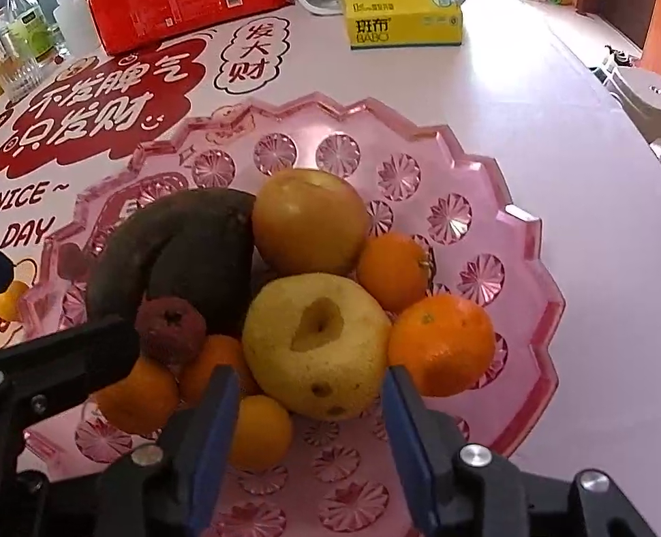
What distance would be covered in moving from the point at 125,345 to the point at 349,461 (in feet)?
0.386

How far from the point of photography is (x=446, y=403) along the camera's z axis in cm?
17.6

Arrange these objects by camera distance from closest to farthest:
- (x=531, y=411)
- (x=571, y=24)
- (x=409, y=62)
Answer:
(x=531, y=411) → (x=409, y=62) → (x=571, y=24)

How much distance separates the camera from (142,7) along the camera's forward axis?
47.0cm

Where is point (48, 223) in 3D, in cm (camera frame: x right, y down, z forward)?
(-26.4, -4.3, 32.5)

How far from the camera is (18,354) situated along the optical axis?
7.3 centimetres

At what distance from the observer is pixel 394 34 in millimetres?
414

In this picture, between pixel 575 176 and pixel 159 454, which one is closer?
pixel 159 454

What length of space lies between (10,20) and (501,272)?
0.880m

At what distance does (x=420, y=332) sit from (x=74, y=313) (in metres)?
0.189

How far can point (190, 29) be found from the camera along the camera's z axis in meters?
0.521

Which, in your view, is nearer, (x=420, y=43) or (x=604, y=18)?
(x=420, y=43)

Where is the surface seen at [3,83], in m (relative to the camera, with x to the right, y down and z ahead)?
(-0.560, -0.322, 0.500)

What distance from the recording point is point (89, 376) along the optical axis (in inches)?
3.49

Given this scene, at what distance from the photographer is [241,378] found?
0.607ft

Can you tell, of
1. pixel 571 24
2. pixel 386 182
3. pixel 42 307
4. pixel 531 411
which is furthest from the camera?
pixel 571 24

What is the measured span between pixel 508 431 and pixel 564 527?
76 mm

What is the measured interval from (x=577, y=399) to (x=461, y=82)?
0.319m

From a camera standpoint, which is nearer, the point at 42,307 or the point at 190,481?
the point at 190,481

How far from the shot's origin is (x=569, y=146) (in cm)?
31.7

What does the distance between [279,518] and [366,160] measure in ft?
0.679

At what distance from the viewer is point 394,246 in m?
0.208

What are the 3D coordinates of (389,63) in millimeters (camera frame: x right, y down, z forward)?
(66, -221, 409)
